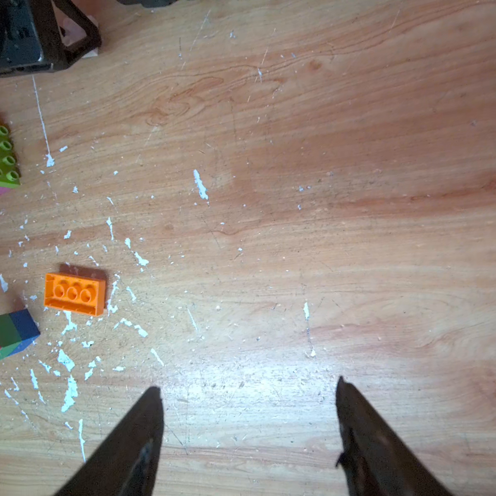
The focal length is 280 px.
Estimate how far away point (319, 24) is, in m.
0.23
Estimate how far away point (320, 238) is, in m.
0.23
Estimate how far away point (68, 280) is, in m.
0.28
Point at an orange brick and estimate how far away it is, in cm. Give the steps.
Position in the image: (73, 294)
Edge pixels: (72, 311), (77, 276)
Size in pixels = sqrt((77 - 72)^2 + (311 - 276)^2) = 35 px
True size: about 3.3 cm
Depth = focal length * true size / size in pixels = 280 * 3.3 / 35 = 26.4 cm
